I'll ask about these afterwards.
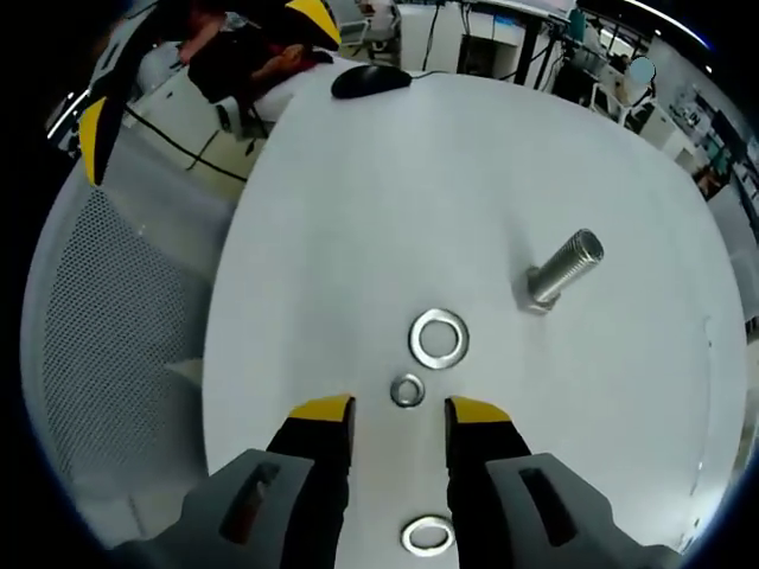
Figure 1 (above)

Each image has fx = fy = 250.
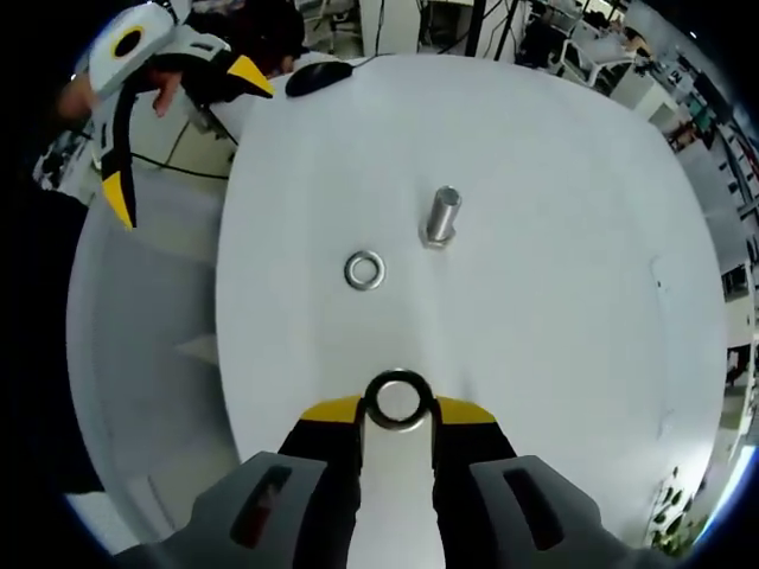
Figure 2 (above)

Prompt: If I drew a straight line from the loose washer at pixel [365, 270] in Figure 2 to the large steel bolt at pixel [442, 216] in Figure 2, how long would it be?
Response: From the loose washer at pixel [365, 270] in Figure 2 to the large steel bolt at pixel [442, 216] in Figure 2 it is 0.083 metres.

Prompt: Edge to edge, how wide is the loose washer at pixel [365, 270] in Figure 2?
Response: In reality, the loose washer at pixel [365, 270] in Figure 2 is 0.035 metres wide.

